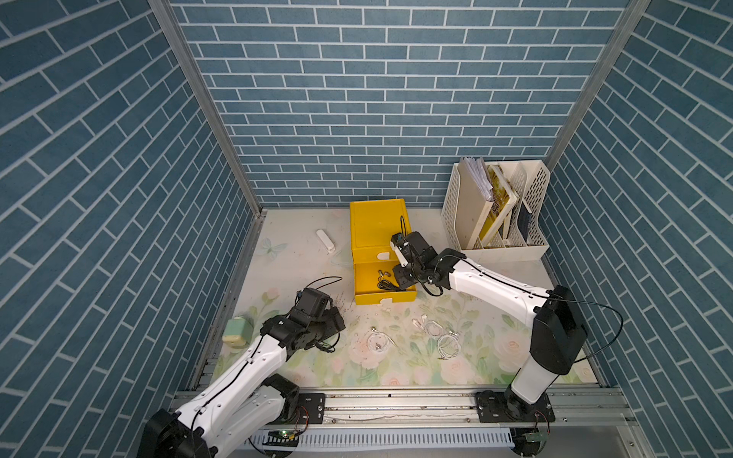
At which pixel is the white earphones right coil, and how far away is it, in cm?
(448, 345), 85.6 cm
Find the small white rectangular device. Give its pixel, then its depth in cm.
(327, 242), 108.4 cm
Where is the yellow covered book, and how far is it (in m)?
(504, 200), 0.917 m
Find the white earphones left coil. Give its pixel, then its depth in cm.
(377, 341), 86.9 cm
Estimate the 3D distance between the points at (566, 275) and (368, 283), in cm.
71.6
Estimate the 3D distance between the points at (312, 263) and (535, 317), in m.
0.788
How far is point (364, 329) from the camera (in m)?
0.896
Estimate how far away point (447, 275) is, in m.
0.592
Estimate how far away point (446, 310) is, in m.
0.941
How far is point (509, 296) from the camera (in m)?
0.507
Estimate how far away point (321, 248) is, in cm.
109.5
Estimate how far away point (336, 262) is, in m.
1.063
